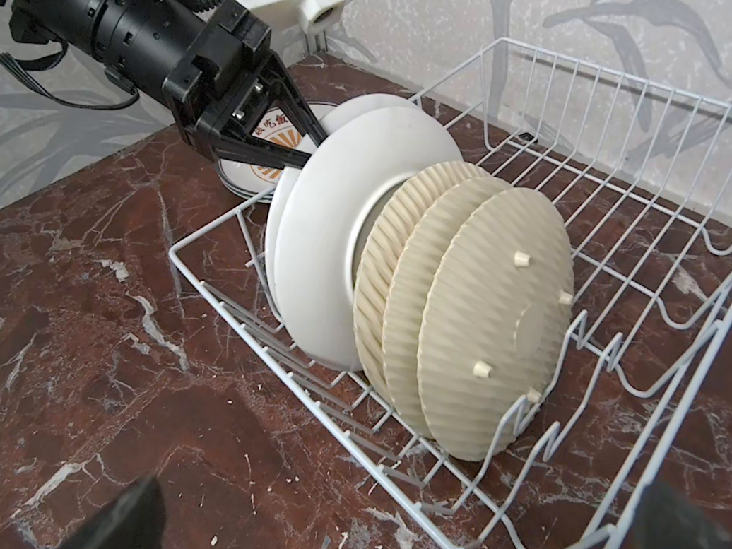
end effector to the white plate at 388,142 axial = 263mm
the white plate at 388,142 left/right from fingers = 7mm left
